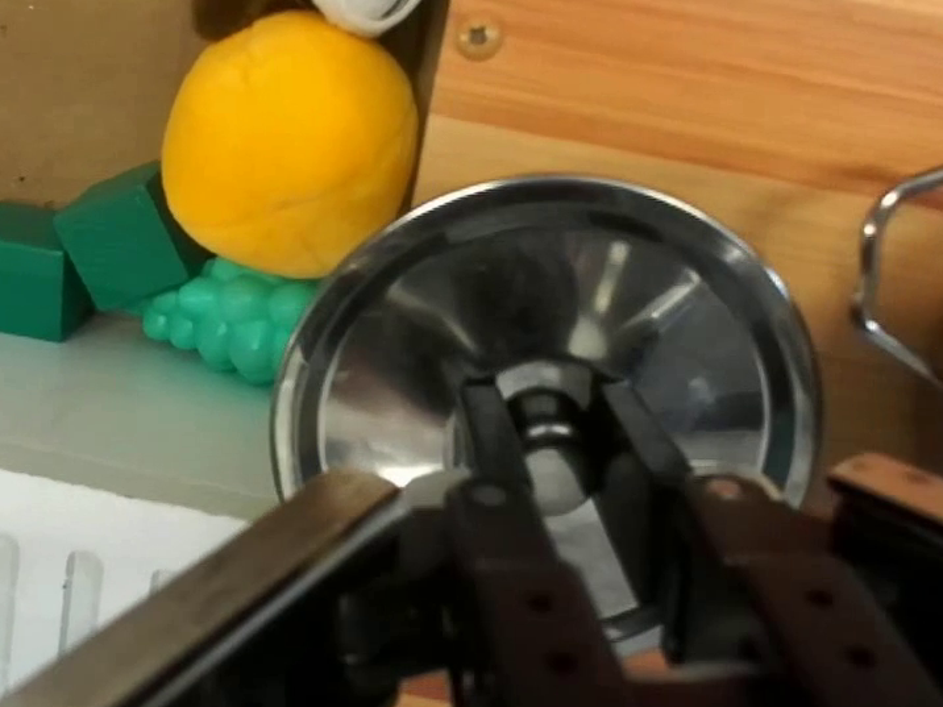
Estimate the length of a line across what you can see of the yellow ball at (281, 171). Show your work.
Physical size ≈ 5.8 cm
Edge pixels: (247, 265), (334, 26)
Size in the image = sqrt((334 - 247)^2 + (265 - 26)^2) = 254 px
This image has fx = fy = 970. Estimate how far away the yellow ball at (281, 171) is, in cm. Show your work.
Depth = focal length * physical size / size in the image = 970 * 5.8 / 254 = 22.1 cm
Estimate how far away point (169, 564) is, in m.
0.21
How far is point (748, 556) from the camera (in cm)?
10.5
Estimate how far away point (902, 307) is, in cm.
18.0
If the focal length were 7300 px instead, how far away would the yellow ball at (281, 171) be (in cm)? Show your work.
Depth = focal length * physical size / size in the image = 7300 * 5.8 / 254 = 166.7 cm
